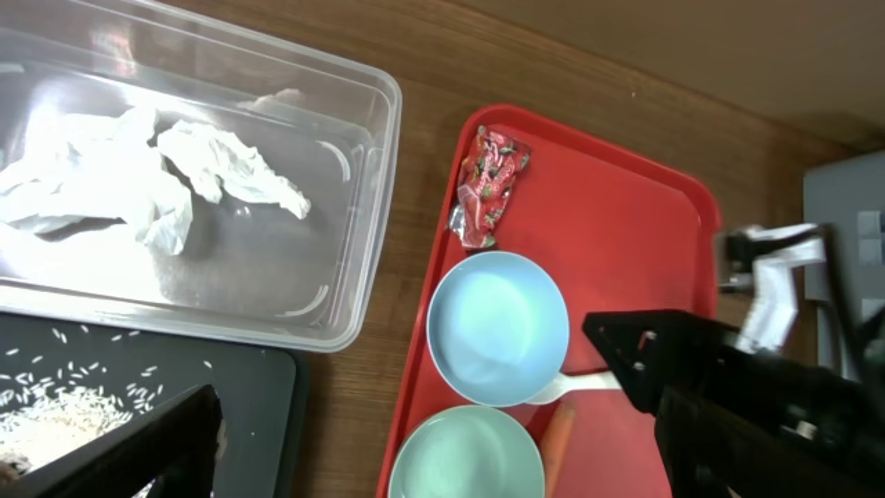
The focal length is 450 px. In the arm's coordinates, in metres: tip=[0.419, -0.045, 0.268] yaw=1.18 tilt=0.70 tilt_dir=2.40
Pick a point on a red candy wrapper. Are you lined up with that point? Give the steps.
Red candy wrapper: pixel (499, 157)
Spot straight below the gripper: (344, 357)
Gap right in the image ≈ 0.128 m
Gap up in the image ≈ 0.177 m
Image right, in the arm's axes = (cos(yaw), sin(yaw)) = (cos(1.18), sin(1.18)) = (0.381, 0.925)
Image up, in the arm's axes = (-sin(yaw), cos(yaw)) = (-0.925, 0.381)
Move = gap right × image right + gap up × image up = 0.128 × (0.381, 0.925) + 0.177 × (-0.925, 0.381) = (-0.115, 0.186) m
Target = tip + move = (0.419, -0.045) + (-0.115, 0.186) = (0.304, 0.141) m
Length of the move = √((-0.115)² + 0.186²) = 0.219 m
Lined up (within 0.02 m)? 0.219 ≥ 0.02, so no
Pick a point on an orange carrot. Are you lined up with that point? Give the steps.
Orange carrot: pixel (555, 441)
Spot straight below the gripper: (344, 357)
Gap right in the image ≈ 0.174 m
Gap up in the image ≈ -0.069 m
Image right, in the arm's axes = (cos(yaw), sin(yaw)) = (cos(1.18), sin(1.18)) = (0.381, 0.925)
Image up, in the arm's axes = (-sin(yaw), cos(yaw)) = (-0.925, 0.381)
Move = gap right × image right + gap up × image up = 0.174 × (0.381, 0.925) + (-0.069) × (-0.925, 0.381) = (0.130, 0.135) m
Target = tip + move = (0.419, -0.045) + (0.130, 0.135) = (0.549, 0.090) m
Length of the move = √(0.130² + 0.135²) = 0.187 m
Lined up (within 0.02 m)? 0.187 ≥ 0.02, so no
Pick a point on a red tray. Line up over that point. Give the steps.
Red tray: pixel (610, 219)
Spot straight below the gripper: (344, 357)
Gap right in the image ≈ 0.255 m
Gap up in the image ≈ 0.134 m
Image right, in the arm's axes = (cos(yaw), sin(yaw)) = (cos(1.18), sin(1.18)) = (0.381, 0.925)
Image up, in the arm's axes = (-sin(yaw), cos(yaw)) = (-0.925, 0.381)
Move = gap right × image right + gap up × image up = 0.255 × (0.381, 0.925) + 0.134 × (-0.925, 0.381) = (-0.027, 0.287) m
Target = tip + move = (0.419, -0.045) + (-0.027, 0.287) = (0.392, 0.242) m
Length of the move = √((-0.027)² + 0.287²) = 0.288 m
Lined up to begin with (within 0.02 m)? 0.288 ≥ 0.02, so no
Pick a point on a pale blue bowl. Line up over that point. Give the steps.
Pale blue bowl: pixel (495, 316)
Spot straight below the gripper: (344, 357)
Gap right in the image ≈ 0.128 m
Gap up in the image ≈ 0.035 m
Image right, in the arm's axes = (cos(yaw), sin(yaw)) = (cos(1.18), sin(1.18)) = (0.381, 0.925)
Image up, in the arm's axes = (-sin(yaw), cos(yaw)) = (-0.925, 0.381)
Move = gap right × image right + gap up × image up = 0.128 × (0.381, 0.925) + 0.035 × (-0.925, 0.381) = (0.016, 0.132) m
Target = tip + move = (0.419, -0.045) + (0.016, 0.132) = (0.435, 0.087) m
Length of the move = √(0.016² + 0.132²) = 0.133 m
Lined up to begin with (within 0.02 m)? 0.133 ≥ 0.02, so no
